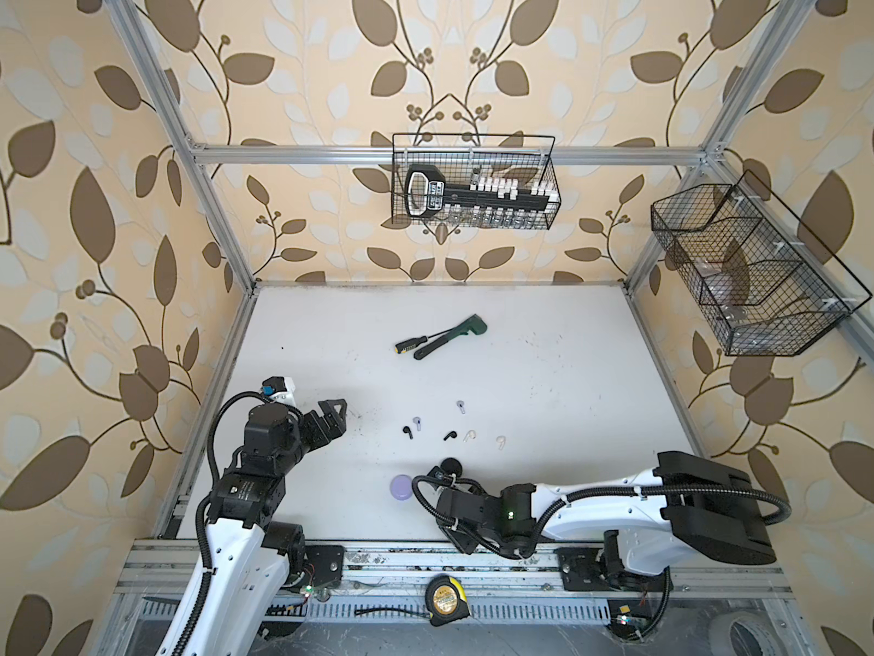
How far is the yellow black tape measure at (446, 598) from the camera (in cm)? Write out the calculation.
True size ≈ 7.4 cm
Endpoints: (425, 603), (467, 593)
Size in the image = sqrt((467 - 425)^2 + (603 - 593)^2) = 43 px
Focal length ≈ 400 px
Depth = focal length * true size / size in the image = 400 * 7.4 / 43 = 68.8 cm
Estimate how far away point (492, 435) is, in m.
0.912
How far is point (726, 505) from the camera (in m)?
0.451
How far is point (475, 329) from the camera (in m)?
1.106
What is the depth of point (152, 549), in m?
0.786
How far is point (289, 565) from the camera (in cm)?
65.0
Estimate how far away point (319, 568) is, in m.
0.741
